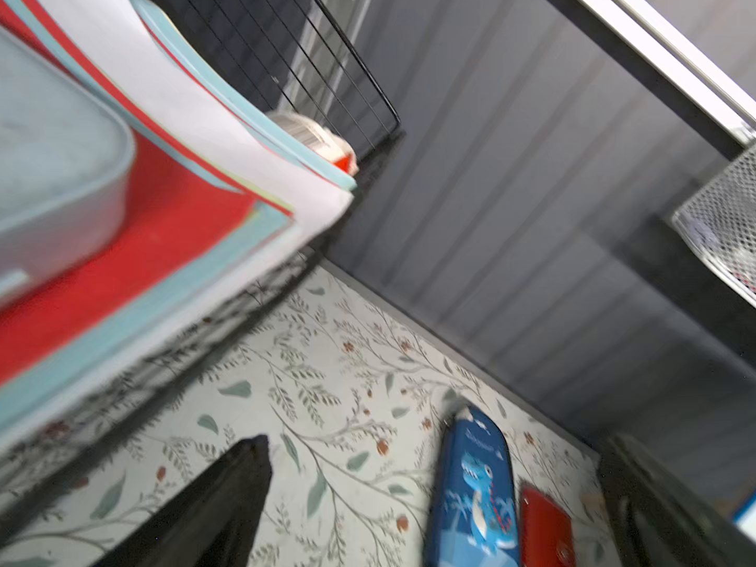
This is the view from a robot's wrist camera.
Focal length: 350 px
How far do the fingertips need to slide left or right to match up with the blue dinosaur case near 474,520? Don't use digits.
five centimetres right
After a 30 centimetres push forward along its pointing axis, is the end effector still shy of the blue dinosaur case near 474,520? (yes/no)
no
